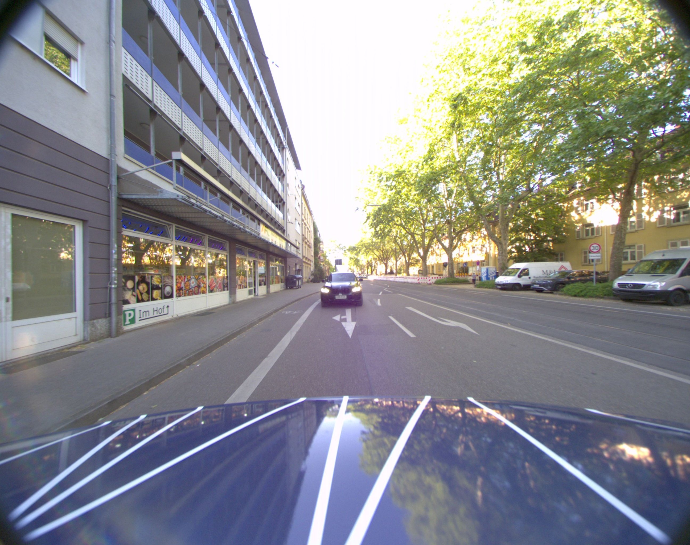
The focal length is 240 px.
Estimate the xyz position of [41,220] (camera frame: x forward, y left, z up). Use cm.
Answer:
(414, 521, 93)

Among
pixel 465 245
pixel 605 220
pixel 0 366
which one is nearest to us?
pixel 0 366

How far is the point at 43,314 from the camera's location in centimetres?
425

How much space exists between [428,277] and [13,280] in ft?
127

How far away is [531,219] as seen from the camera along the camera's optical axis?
28851 millimetres

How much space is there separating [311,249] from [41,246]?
45997 mm

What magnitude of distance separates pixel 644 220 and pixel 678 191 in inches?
113

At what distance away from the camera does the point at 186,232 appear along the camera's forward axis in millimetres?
8258

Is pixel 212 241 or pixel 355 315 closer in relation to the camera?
pixel 355 315

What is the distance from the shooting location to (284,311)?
11.4 metres

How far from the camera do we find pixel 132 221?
629 cm

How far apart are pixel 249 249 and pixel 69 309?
9729 mm

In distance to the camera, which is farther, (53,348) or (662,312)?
(662,312)

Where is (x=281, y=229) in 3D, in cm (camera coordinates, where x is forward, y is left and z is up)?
(2532, 677, 474)

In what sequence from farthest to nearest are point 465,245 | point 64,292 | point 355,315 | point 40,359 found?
point 465,245 → point 355,315 → point 64,292 → point 40,359

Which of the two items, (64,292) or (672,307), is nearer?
(64,292)

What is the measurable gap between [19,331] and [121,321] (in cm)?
186

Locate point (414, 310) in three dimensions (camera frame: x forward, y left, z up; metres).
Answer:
(10.44, -2.91, -1.54)

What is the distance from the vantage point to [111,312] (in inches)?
206

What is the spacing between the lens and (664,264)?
1221cm

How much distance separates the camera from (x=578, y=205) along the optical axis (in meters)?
27.8

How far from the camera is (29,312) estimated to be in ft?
13.3

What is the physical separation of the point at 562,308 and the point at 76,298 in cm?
1548
